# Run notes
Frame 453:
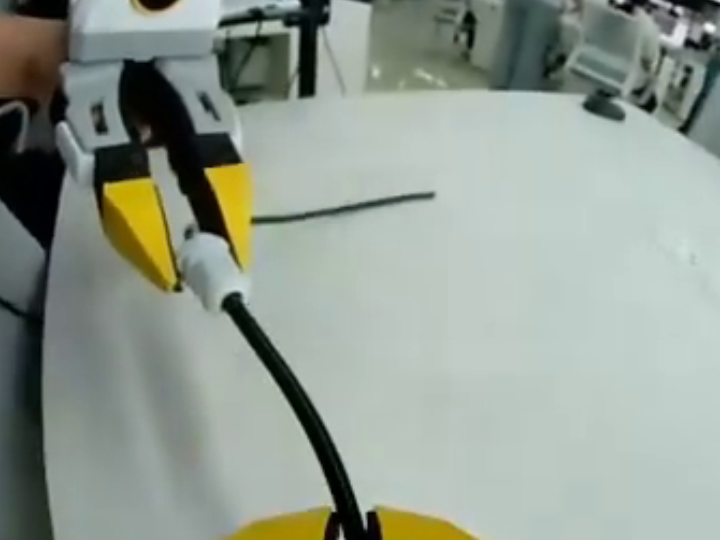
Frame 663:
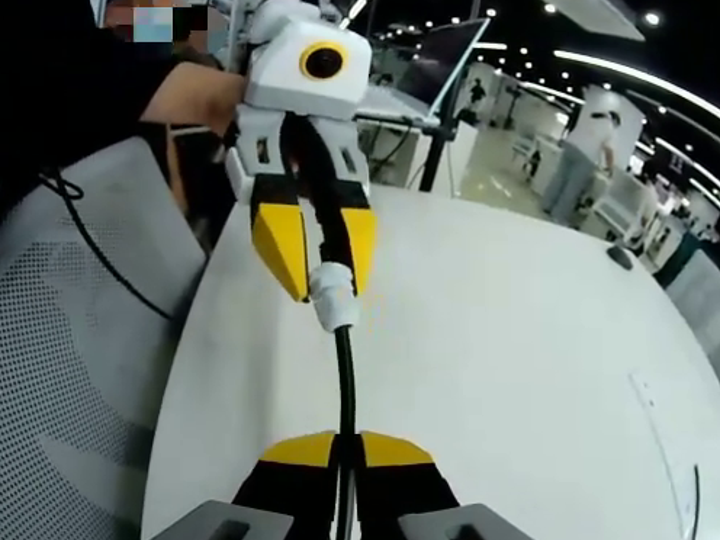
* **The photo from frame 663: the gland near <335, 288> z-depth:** 13.6 centimeters
